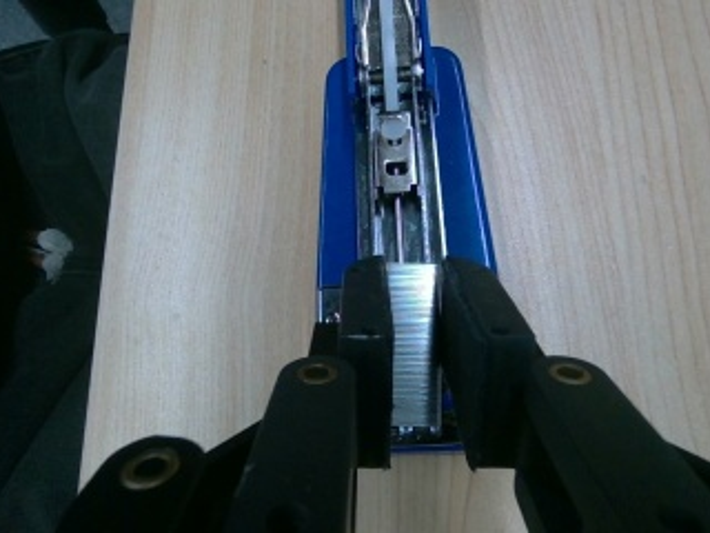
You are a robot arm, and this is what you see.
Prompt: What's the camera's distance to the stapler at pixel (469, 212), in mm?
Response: Somewhere near 148 millimeters.

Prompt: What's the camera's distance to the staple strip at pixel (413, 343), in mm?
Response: Somewhere near 96 millimeters.

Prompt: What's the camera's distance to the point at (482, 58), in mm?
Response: Somewhere near 175 millimeters.

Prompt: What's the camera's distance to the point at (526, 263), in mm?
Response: Somewhere near 155 millimeters.

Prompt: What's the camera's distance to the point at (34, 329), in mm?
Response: Somewhere near 262 millimeters.

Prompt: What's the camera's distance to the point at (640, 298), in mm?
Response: Somewhere near 147 millimeters.

